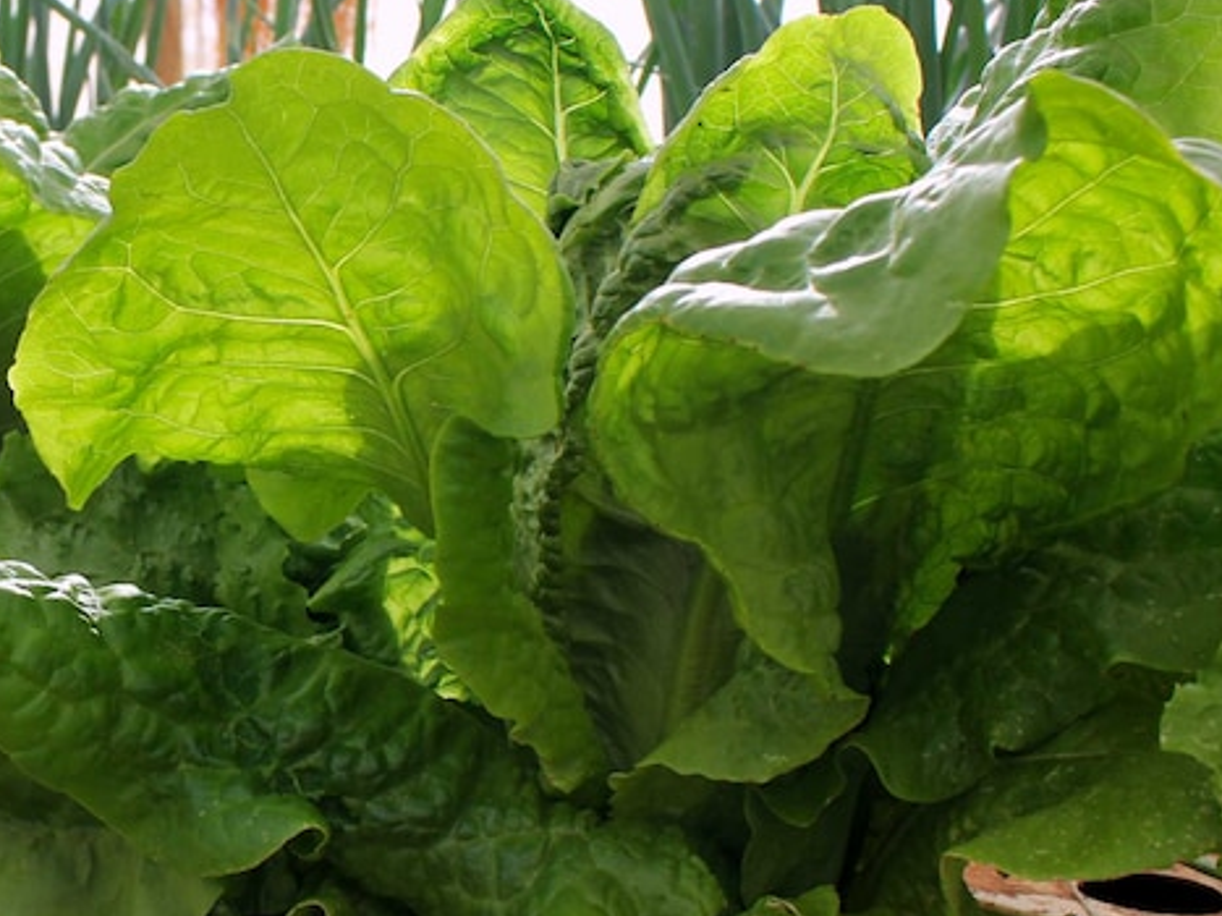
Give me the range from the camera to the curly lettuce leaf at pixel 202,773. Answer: 72.1 cm
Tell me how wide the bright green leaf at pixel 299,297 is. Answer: 14.2 cm
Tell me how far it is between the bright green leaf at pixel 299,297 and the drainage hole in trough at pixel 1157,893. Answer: 32.9 cm
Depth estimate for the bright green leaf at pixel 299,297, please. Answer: 70.8 cm
